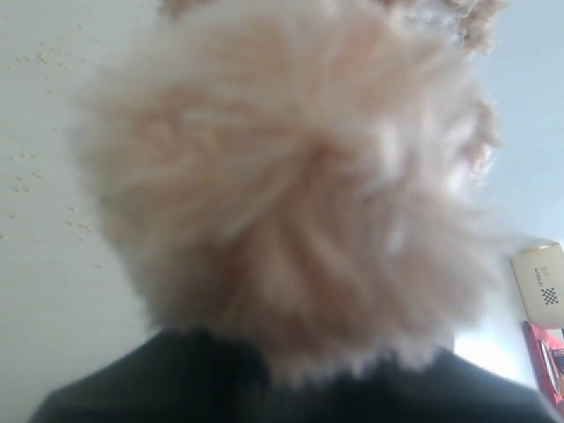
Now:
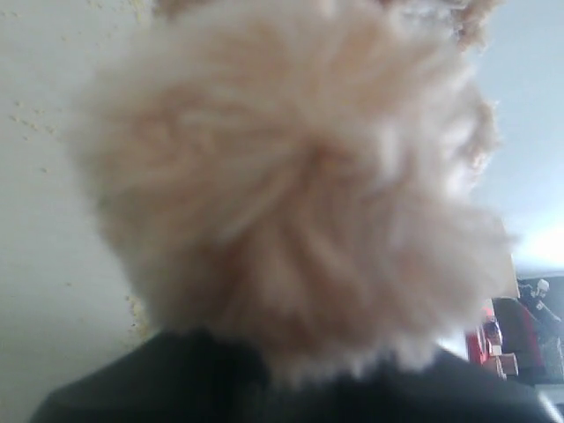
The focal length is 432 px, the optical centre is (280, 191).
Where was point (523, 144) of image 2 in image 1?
out of view
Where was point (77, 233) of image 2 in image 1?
[130, 320]
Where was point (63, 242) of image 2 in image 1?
[118, 332]
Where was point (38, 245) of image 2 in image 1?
[96, 338]
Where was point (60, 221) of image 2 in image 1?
[115, 312]
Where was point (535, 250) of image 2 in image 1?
out of view
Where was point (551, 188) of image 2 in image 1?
out of view
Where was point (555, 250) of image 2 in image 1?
out of view
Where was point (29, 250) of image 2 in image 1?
[89, 344]
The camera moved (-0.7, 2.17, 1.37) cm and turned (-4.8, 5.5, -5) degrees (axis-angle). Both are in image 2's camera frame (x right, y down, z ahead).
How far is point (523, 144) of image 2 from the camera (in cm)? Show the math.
Same point in image 1: out of view, so can't triangulate
Depth ≈ 86.7 cm
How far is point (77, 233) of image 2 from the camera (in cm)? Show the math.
Same point in image 1: (130, 320)
Lens distortion: small
With the camera's turn undone = (130, 320) rotated by (4.8, -5.5, 5) degrees = (76, 270)
Disparity in y = 270 − 233 = 37 px
Pixels from centre = 270 − 191 = 79 px
Depth = (focal length × move down − pixels from centre × move ahead) ÷ disparity = (432 × 2.17 − 79 × 1.37) ÷ 37 = (937.44 − 108.23) ÷ 37 = 829.21 ÷ 37 = 22.4 cm
